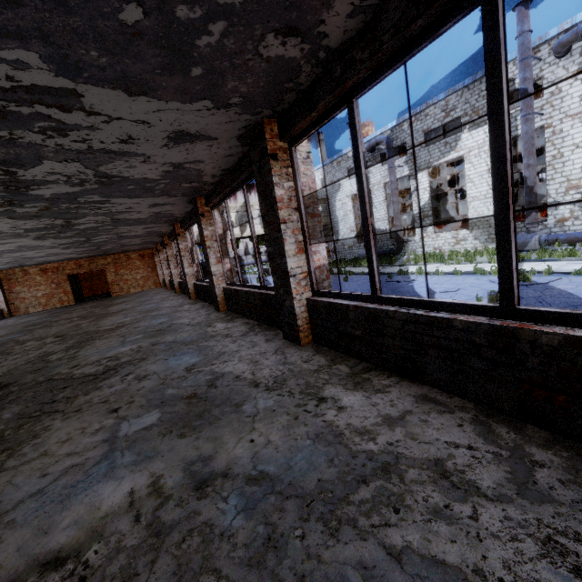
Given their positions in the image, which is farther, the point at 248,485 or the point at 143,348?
the point at 143,348

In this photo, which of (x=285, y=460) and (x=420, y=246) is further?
(x=420, y=246)

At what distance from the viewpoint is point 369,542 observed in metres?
1.43

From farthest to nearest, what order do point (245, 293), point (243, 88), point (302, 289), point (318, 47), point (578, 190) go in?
1. point (578, 190)
2. point (245, 293)
3. point (302, 289)
4. point (243, 88)
5. point (318, 47)

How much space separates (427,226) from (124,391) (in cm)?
2485

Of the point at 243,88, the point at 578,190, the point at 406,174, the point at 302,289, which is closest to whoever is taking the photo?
the point at 243,88

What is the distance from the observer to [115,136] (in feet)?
12.1

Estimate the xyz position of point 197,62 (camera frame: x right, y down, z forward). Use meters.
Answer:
(-0.82, -2.02, 2.57)

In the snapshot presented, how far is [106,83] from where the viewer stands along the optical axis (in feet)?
8.66

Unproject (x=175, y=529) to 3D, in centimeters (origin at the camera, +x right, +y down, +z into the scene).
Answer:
(-67, 138, 168)

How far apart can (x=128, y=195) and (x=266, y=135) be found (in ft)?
13.7

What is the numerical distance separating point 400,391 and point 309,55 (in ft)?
10.7

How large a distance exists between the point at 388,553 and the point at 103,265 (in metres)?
26.1

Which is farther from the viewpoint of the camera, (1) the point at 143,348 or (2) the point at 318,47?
(1) the point at 143,348

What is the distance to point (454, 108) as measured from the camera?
65.9ft

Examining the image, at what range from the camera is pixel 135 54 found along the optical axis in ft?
7.70

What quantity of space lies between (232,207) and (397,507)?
97.0ft

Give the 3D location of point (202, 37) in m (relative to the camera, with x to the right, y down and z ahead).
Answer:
(-0.70, -2.00, 2.30)

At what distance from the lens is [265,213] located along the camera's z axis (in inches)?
174

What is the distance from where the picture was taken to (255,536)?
1.55 metres

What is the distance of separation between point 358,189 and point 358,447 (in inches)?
95.5

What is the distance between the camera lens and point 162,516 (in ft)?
5.84

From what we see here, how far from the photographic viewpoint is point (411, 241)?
83.3 ft
